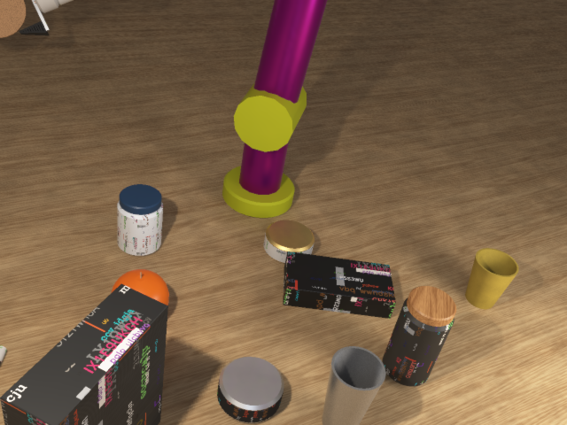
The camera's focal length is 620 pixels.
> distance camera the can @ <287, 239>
Maybe 104.6 centimeters.
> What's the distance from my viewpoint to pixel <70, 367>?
Roughly 57.0 centimeters.
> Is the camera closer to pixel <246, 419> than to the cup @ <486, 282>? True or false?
true
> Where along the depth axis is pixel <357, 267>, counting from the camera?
Roughly 101.2 centimeters.
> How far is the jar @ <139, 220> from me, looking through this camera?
I'd estimate 95.6 centimeters.
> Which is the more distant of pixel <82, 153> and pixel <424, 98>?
Pixel <424, 98>, it's more distant.
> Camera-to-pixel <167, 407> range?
Estimated at 79.1 centimeters.
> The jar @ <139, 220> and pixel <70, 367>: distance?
My estimate is 40.9 centimeters.
